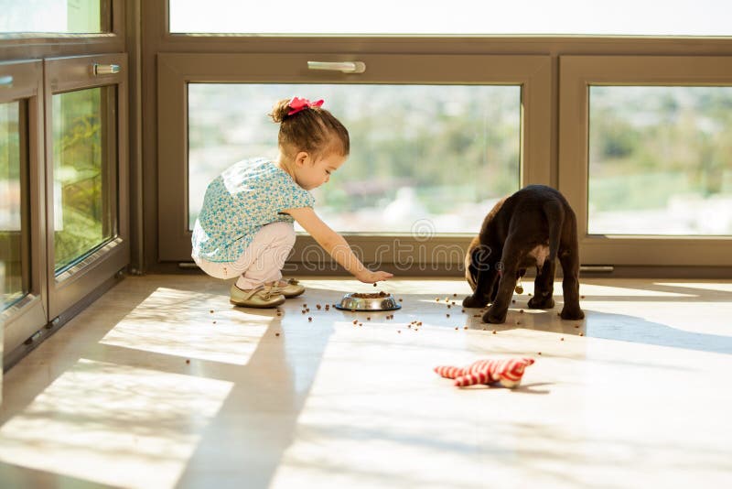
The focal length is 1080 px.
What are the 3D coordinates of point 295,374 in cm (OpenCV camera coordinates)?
(-17, 30, 254)

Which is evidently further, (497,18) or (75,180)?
(497,18)

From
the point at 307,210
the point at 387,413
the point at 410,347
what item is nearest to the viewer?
the point at 387,413

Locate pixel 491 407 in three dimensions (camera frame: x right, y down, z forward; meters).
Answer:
(0.26, 0.34, 2.27)

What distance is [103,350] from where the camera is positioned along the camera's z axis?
2779mm

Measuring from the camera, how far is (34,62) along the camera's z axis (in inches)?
108

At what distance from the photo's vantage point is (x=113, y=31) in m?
3.77

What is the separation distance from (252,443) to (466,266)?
1498 mm

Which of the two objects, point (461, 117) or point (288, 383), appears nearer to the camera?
point (288, 383)

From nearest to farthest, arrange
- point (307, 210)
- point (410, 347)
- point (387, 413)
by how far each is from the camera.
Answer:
point (387, 413) → point (410, 347) → point (307, 210)

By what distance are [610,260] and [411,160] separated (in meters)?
0.82

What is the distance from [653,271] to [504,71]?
913 mm

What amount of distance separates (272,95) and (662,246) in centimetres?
153

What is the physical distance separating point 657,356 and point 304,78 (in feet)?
5.79

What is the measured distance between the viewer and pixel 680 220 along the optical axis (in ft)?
13.1

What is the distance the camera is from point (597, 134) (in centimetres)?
396

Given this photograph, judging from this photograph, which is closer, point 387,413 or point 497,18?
point 387,413

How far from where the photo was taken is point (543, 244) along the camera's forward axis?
312 cm

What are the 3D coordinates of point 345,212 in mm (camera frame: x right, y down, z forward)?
(-76, -117, 4016)

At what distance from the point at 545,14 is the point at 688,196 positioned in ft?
2.79

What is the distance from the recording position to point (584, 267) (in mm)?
3959

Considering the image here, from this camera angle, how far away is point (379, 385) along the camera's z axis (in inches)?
96.2

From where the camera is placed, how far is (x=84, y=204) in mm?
3439
